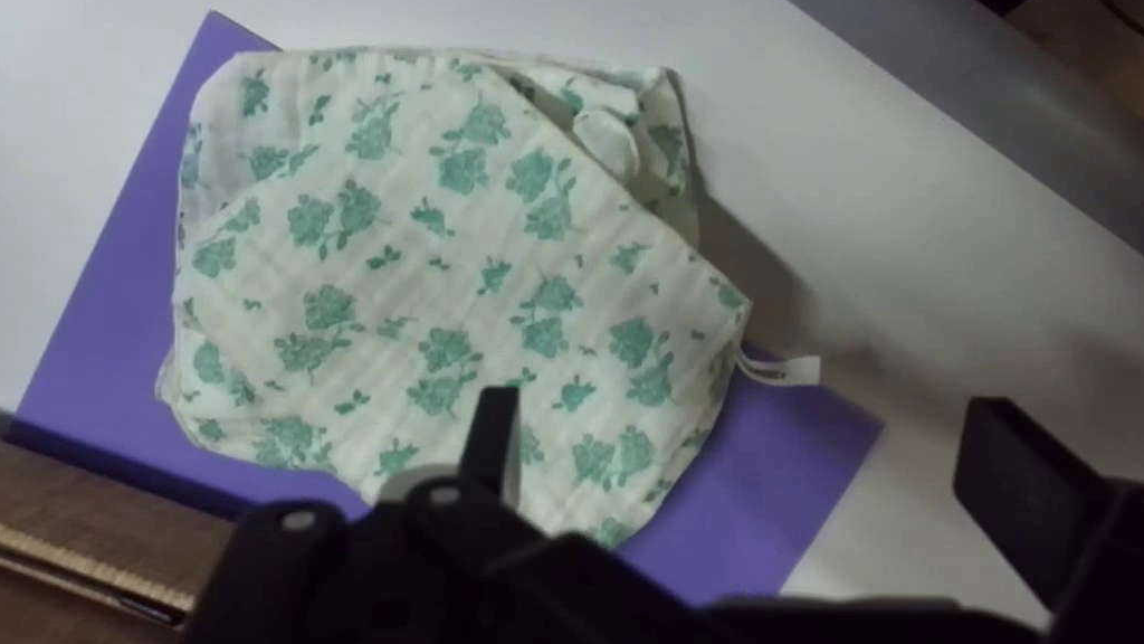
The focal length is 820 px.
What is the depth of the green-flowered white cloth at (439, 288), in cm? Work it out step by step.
Physical size ≈ 16.8 cm
Edge pixels: (175, 261), (746, 321)
Size in the image = √((746 - 175)² + (321 - 261)²) = 574 px
Depth = focal length · physical size / size in the image = 820 · 16.8 / 574 = 24.0 cm
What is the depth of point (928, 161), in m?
0.25
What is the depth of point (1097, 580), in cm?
9.2
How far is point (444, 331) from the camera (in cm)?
24.5
